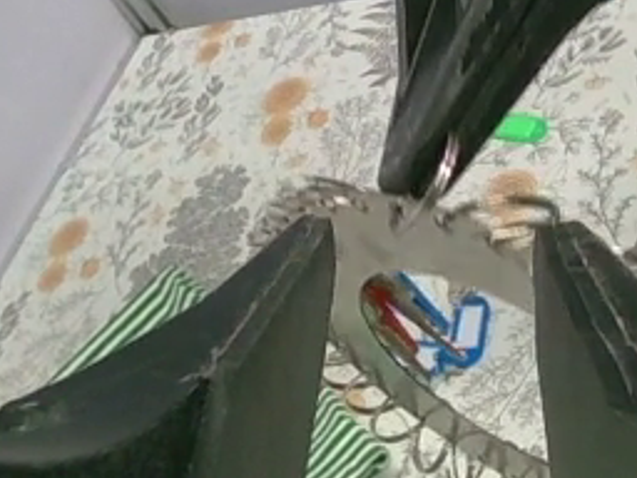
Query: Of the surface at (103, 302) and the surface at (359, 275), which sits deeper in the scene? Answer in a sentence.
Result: The surface at (103, 302) is more distant.
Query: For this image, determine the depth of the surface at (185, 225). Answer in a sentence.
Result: Its depth is about 31.5 inches.
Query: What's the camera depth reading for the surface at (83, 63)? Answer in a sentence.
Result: Its depth is about 39.6 inches.
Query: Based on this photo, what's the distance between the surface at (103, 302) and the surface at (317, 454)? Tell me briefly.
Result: 11.0 inches or so.
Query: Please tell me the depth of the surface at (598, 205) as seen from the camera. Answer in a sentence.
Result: Its depth is about 24.0 inches.
